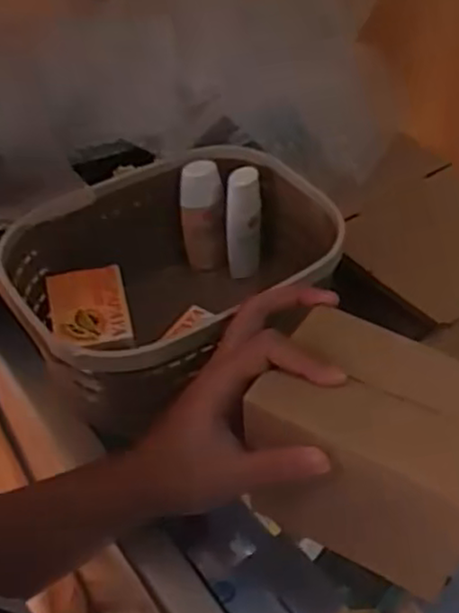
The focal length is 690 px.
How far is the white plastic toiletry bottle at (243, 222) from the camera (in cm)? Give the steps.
Edges: (243, 166), (243, 278)
Physical size ≈ 8.8 cm
Apparent size = 278 − 166 = 112 px
Distance = focal length × physical size ÷ apparent size = 690 × 8.8 ÷ 112 = 54.2 cm
